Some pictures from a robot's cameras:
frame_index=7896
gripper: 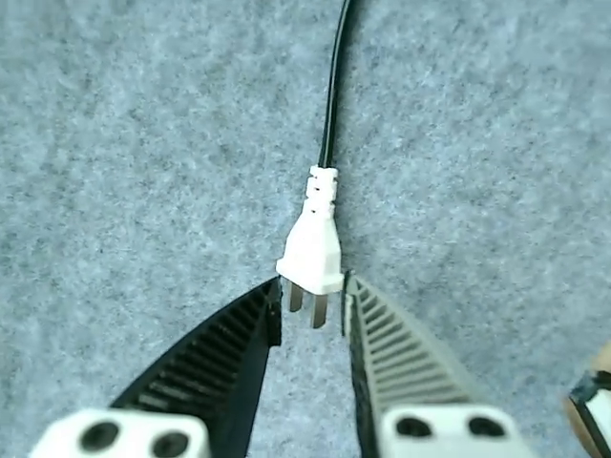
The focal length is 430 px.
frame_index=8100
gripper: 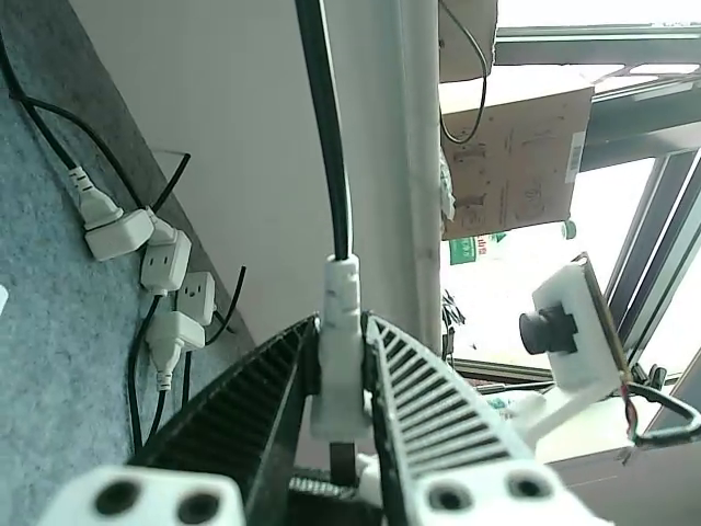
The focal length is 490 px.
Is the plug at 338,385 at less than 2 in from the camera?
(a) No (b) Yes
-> a
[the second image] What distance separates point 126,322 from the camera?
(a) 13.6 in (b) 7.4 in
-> a
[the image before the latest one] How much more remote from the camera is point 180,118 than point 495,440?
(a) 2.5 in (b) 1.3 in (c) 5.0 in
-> a
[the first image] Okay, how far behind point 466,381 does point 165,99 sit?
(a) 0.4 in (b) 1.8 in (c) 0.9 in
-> b
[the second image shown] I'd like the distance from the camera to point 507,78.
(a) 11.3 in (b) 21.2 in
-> b
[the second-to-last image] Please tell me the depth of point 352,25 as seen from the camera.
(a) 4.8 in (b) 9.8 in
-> a
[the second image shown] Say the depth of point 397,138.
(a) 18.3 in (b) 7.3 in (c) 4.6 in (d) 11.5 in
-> a
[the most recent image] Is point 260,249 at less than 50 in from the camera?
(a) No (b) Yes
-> b
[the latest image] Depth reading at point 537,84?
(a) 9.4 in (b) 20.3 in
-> b
